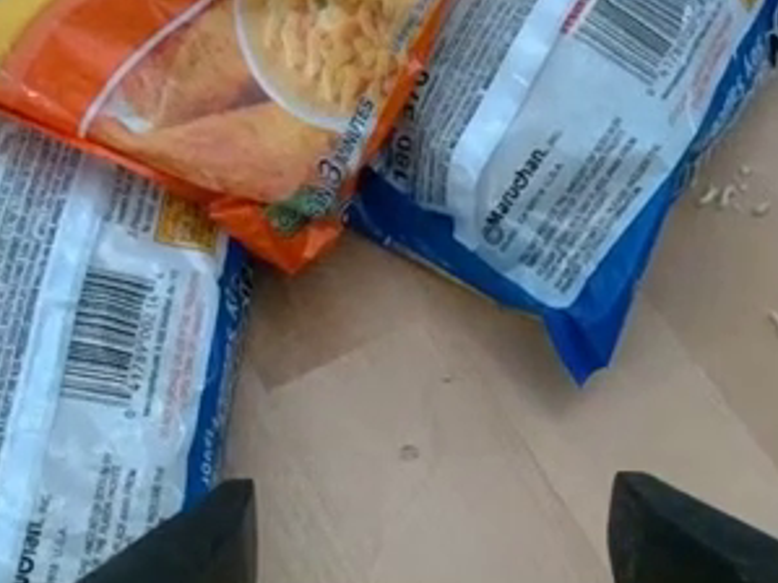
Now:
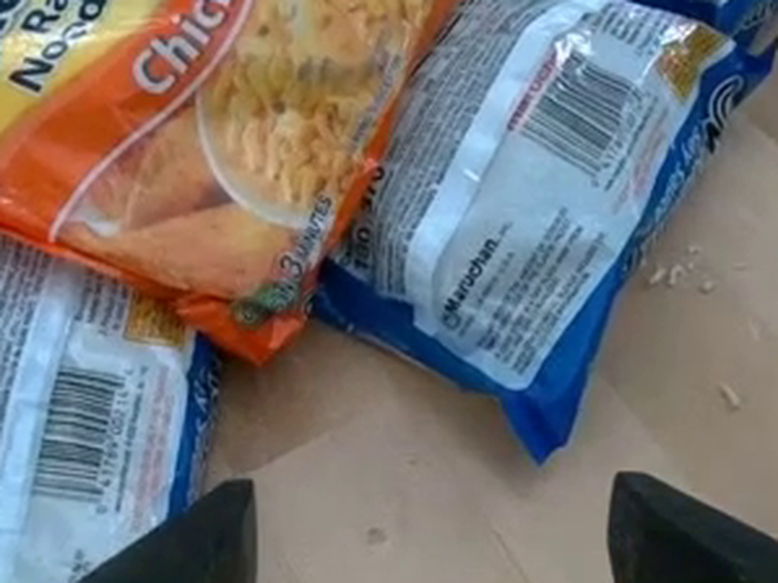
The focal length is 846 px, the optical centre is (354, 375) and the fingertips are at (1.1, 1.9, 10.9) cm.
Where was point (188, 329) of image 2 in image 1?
[221, 233]
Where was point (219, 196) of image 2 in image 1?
[256, 94]
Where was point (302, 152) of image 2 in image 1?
[344, 50]
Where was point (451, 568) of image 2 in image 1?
[484, 488]
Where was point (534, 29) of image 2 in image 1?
out of view
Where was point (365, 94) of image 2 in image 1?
out of view
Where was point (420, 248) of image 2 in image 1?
[463, 157]
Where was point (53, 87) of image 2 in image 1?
out of view
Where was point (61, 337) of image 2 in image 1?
[90, 237]
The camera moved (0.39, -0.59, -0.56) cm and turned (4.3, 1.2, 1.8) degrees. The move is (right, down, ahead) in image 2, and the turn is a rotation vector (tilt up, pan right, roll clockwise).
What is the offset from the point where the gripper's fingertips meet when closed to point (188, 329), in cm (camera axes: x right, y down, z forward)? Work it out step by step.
Same point in image 1: (221, 233)
Lens distortion: small
Corrected for the turn = (221, 233) rotated by (-4.3, -1.2, -1.8) degrees = (201, 302)
Disparity in y = 302 - 329 = -27 px
Pixels from centre = 302 - 375 = -73 px
Depth = (focal length * move down - pixels from centre * move ahead) / disparity = (846 * (-0.59) - (-73) * (-0.56)) / (-27) = (-499.14 - 40.88) / (-27) = -540.02 / (-27) = 20.0 cm
Right of the camera = (x - centre x) * depth / focal length = (188 - 354) * 20.0 / 846 = -3.9 cm
Down from the camera = (y - centre y) * depth / focal length = (329 - 375) * 20.0 / 846 = -1.1 cm
From the fingertips = (right, down, depth) - fingertips = (-3.9, -1.1, 20.0) - (1.1, 1.9, 10.9) = (-5.0, -3.0, 9.1) cm
If I closed now, would that point be between the fingertips? no
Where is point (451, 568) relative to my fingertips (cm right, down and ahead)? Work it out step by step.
Same point in image 1: (484, 488)
Lens distortion: small
Corrected for the turn = (484, 488) rotated by (-4.3, -1.2, -1.8) degrees = (472, 549)
Disparity in x = 472 - 451 = 21 px
Pixels from centre = 472 - 354 = 118 px
Depth = (focal length * move right - pixels from centre * move ahead) / disparity = (846 * 0.39 - 118 * (-0.56)) / 21 = (329.94 - (-66.08)) / 21 = 396.02 / 21 = 18.9 cm
Right of the camera = (x - centre x) * depth / focal length = (451 - 354) * 18.9 / 846 = 2.2 cm
Down from the camera = (y - centre y) * depth / focal length = (568 - 375) * 18.9 / 846 = 4.3 cm
From the fingertips = (right, down, depth) - fingertips = (2.2, 4.3, 18.9) - (1.1, 1.9, 10.9) = (1.1, 2.4, 8.0) cm
If I closed now, would that point be between the fingertips? no
